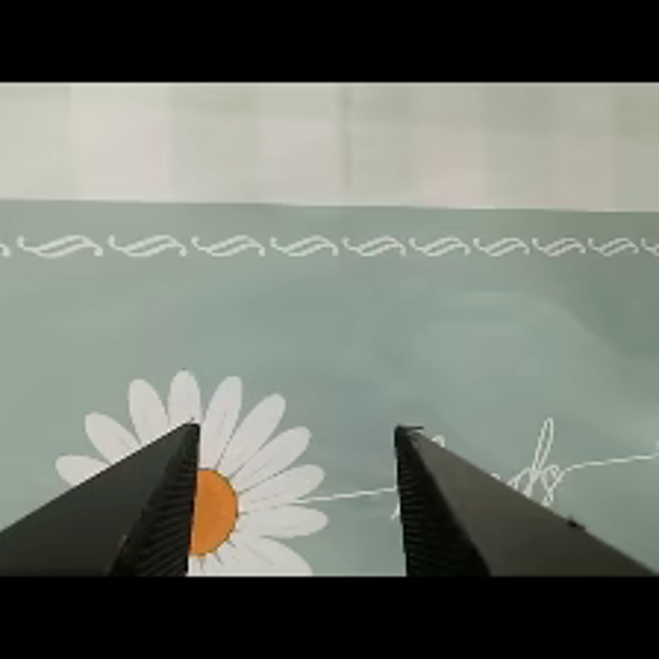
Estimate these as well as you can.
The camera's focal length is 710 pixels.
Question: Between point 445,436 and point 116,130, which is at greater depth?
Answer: Point 445,436.

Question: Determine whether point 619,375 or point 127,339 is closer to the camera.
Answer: Point 127,339.

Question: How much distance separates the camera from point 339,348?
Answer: Roughly 321 mm.

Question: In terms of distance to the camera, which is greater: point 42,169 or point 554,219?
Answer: Point 554,219.

